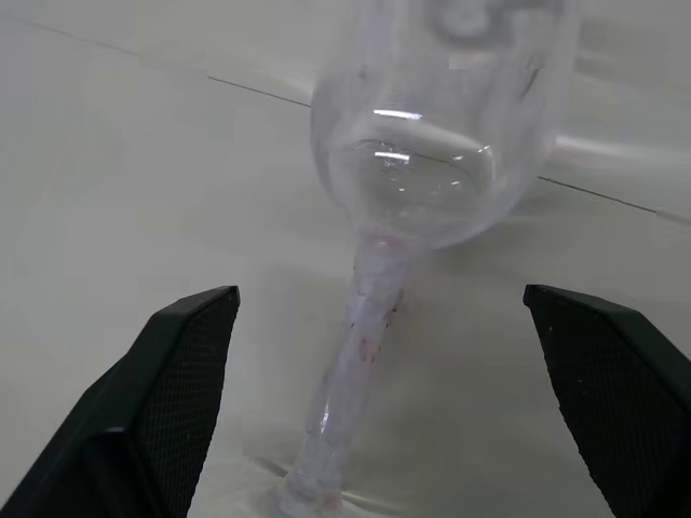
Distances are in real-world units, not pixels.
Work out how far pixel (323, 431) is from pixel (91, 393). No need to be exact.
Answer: Best guess: 7 cm.
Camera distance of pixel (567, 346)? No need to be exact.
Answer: Estimated at 8 cm.
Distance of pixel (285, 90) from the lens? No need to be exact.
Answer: Roughly 18 cm.
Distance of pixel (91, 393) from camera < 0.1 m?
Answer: yes
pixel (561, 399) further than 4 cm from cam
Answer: yes
